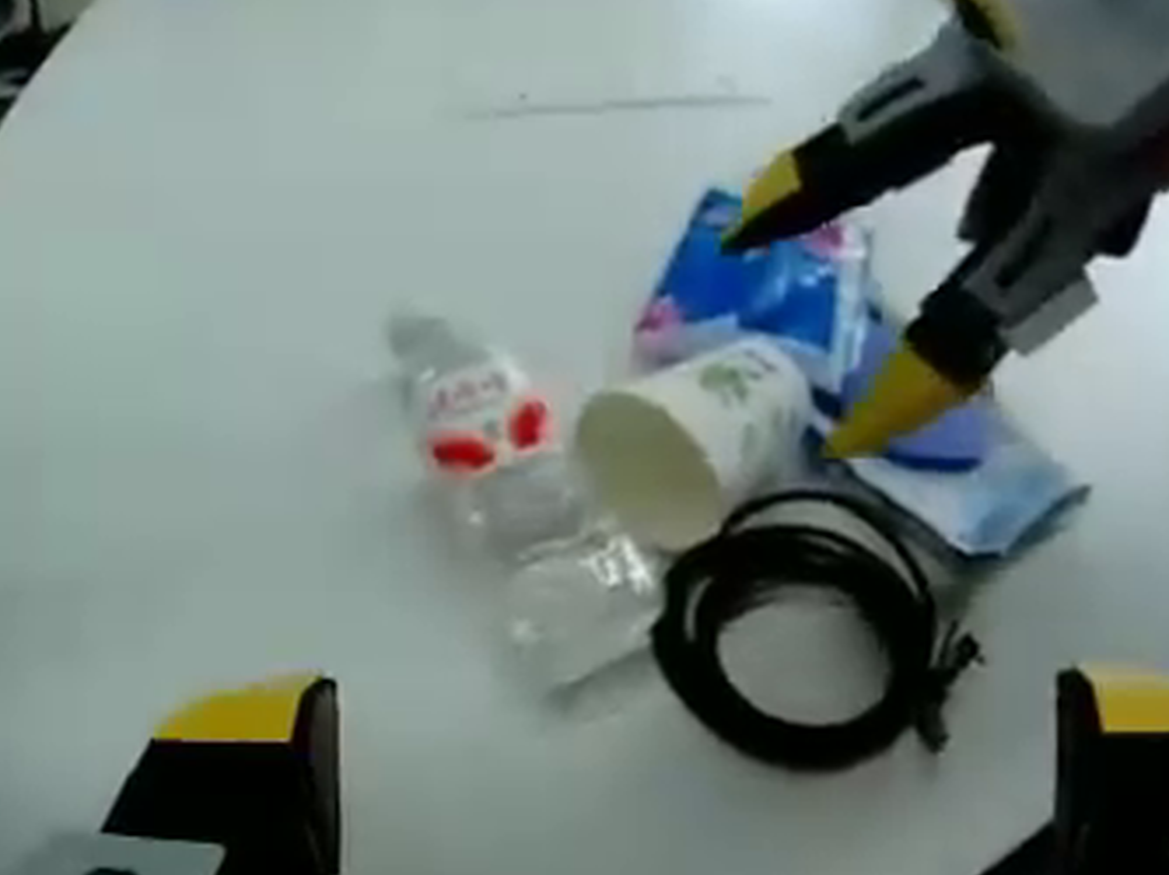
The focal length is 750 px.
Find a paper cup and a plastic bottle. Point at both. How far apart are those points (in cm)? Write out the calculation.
Paper cup: pixel (677, 442), depth ≈ 26.3 cm
Plastic bottle: pixel (582, 582), depth ≈ 26.6 cm
Difference across the image ≈ 6.3 cm
Depth difference = 26.6 - 26.3 = 0.3 cm
Distance = √(difference across the image² + depth difference²) = √(6.3² + 0.3²) = 6.3 cm
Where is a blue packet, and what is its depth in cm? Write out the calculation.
Location: (792, 292)
Edge pixels: (664, 274), (861, 305)
Span in the image = √((861 - 664)² + (305 - 274)²) = 199 px
Real span ≈ 10.8 cm
Distance = focal length × real span / span in the image = 750 × 10.8 / 199 = 40.7 cm
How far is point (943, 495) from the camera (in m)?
0.335
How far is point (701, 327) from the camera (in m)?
0.368
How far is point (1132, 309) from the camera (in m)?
0.511
